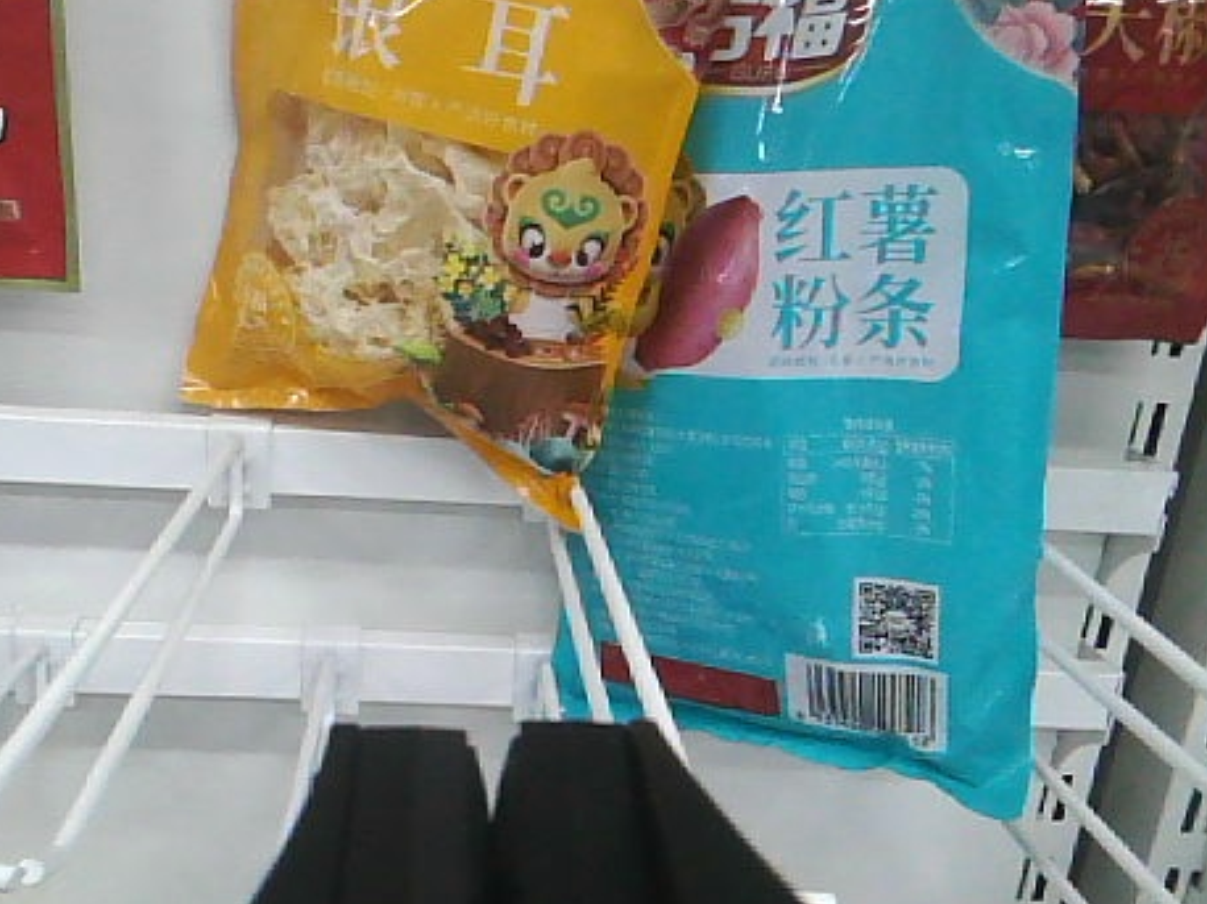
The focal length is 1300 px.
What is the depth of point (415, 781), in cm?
10.8
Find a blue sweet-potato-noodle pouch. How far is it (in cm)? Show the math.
Location: (844, 357)
Endpoints: (637, 321), (1055, 350)
Apparent size = sqrt((1055 - 637)^2 + (350 - 321)^2) = 419 px
True size: about 13.8 cm
Distance = focal length * true size / apparent size = 1300 * 13.8 / 419 = 42.8 cm
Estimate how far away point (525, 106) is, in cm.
43.7
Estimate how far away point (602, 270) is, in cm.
45.9
